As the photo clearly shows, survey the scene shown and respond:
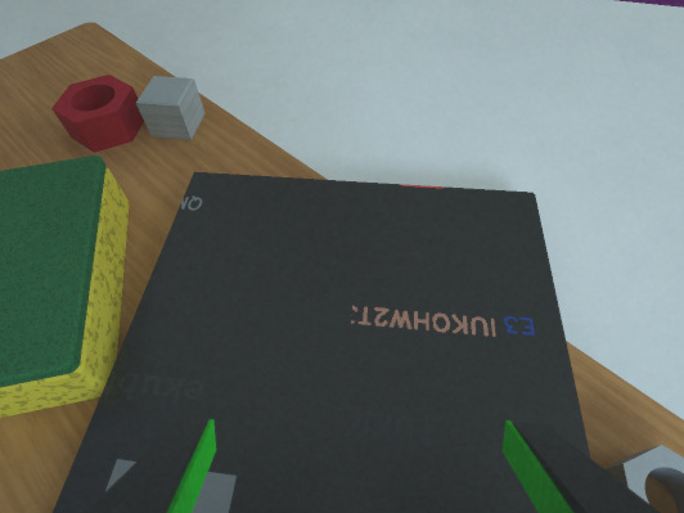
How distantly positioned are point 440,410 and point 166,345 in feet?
0.330

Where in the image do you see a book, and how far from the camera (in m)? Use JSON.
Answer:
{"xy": [342, 378], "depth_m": 0.145}

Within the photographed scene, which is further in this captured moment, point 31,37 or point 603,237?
point 31,37

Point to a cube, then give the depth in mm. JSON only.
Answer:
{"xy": [171, 107], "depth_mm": 218}

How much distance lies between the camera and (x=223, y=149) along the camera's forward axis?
23.2 cm

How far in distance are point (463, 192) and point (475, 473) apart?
0.118 m

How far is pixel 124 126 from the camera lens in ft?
0.747

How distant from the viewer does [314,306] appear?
16.1cm

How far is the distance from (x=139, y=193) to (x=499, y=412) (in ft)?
0.636

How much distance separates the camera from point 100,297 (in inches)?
6.15

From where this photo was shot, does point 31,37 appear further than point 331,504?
Yes

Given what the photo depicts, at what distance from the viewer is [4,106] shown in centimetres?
25.7

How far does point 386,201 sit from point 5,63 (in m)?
0.296

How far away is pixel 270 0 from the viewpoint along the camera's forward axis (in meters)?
0.332

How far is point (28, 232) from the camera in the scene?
0.518 ft

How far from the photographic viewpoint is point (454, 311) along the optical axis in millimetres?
160

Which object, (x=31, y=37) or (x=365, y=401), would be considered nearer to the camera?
(x=365, y=401)

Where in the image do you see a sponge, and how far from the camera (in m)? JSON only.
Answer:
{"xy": [17, 293], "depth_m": 0.142}

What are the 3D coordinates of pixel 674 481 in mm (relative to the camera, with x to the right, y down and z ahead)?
(103, 70, 133)

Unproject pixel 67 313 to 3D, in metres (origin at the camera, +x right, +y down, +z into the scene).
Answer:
(-0.094, 0.019, 0.138)
